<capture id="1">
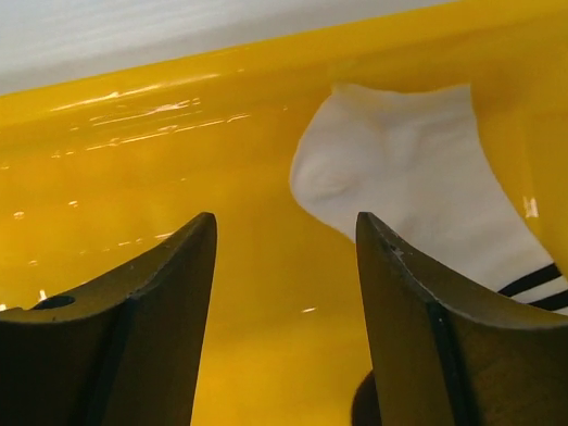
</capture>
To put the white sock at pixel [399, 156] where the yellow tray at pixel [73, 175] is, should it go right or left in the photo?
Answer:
left
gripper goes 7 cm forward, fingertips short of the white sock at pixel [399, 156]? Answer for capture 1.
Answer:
no
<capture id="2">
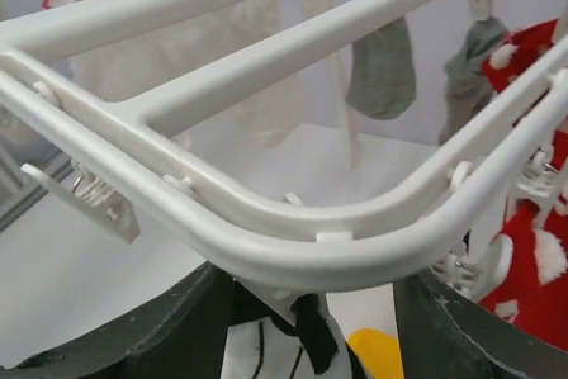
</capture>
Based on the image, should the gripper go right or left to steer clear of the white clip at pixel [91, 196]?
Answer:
right
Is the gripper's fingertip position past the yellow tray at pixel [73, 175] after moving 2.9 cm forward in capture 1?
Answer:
no
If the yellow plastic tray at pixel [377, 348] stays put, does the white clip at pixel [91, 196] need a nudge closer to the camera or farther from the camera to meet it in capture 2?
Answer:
farther
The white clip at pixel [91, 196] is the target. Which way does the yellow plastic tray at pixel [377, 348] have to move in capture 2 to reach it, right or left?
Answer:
left
